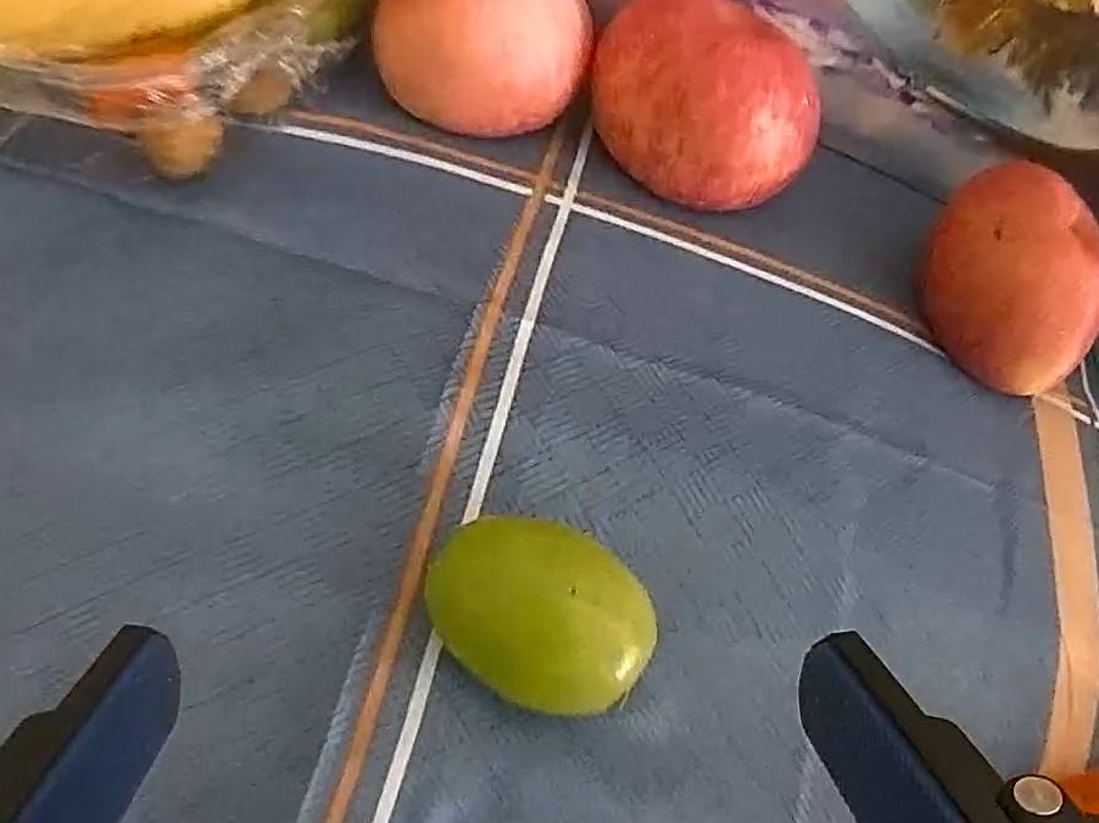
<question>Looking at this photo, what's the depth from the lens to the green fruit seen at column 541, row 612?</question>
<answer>About 14.1 centimeters.</answer>
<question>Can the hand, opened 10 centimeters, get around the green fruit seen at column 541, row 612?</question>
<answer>yes</answer>
